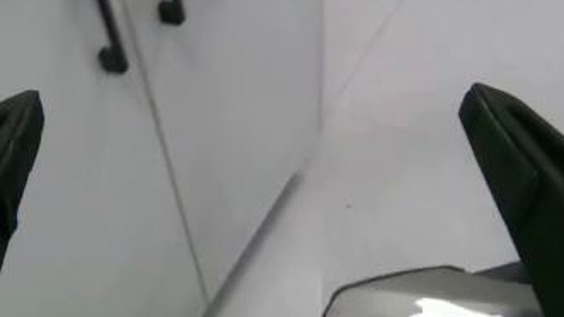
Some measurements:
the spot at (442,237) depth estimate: 106 cm.
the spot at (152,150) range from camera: 56 cm.
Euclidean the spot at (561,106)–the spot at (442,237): 48 cm.
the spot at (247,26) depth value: 67 cm.
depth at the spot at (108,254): 54 cm.
